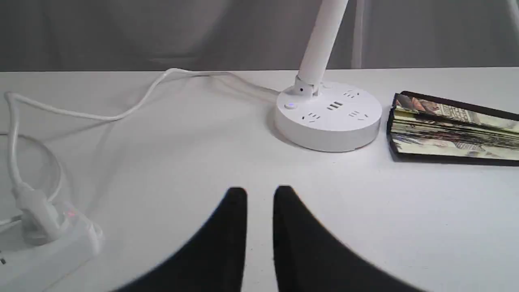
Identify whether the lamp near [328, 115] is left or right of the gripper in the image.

From the hand's current position, the lamp near [328, 115] is to the right.

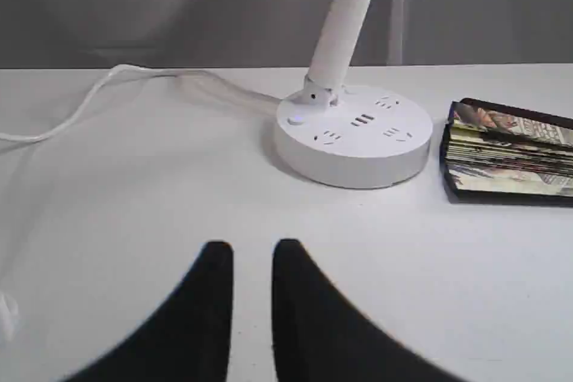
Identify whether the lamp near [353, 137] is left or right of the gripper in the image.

From the hand's current position, the lamp near [353, 137] is to the right.

